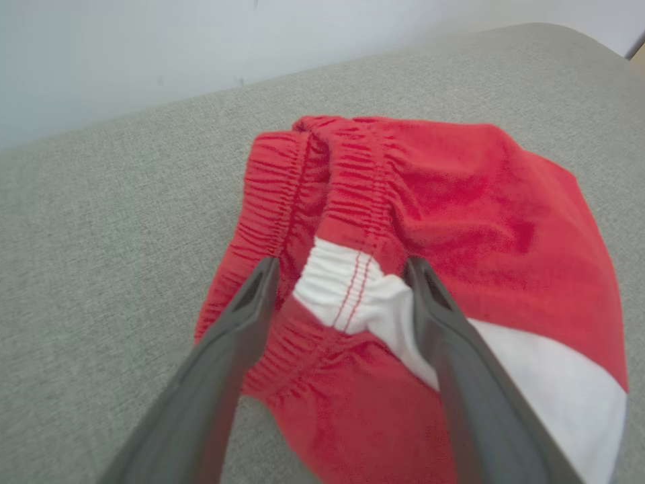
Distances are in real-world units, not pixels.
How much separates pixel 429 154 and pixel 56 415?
171 millimetres

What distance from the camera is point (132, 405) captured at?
12.4cm

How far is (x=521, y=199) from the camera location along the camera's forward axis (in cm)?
12.7

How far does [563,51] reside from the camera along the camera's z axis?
34.2cm

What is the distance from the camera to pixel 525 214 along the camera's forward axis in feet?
0.411

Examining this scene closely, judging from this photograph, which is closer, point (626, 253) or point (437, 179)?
point (437, 179)

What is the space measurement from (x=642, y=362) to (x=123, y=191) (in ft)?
0.927

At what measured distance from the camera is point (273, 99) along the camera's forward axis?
0.248 metres

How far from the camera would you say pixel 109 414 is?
0.400 feet

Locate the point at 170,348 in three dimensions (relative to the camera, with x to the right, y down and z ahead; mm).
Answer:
(-62, 43, 136)

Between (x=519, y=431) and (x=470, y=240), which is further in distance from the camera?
(x=470, y=240)

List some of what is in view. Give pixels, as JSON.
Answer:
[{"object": "waistband", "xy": [340, 175]}]

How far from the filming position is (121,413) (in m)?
0.122

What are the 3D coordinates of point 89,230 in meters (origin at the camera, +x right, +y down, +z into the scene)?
(-0.117, -0.006, 0.166)

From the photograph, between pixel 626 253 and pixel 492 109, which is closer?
pixel 626 253

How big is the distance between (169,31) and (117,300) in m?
0.283

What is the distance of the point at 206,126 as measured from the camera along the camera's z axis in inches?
8.78

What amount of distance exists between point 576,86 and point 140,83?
1.400 ft
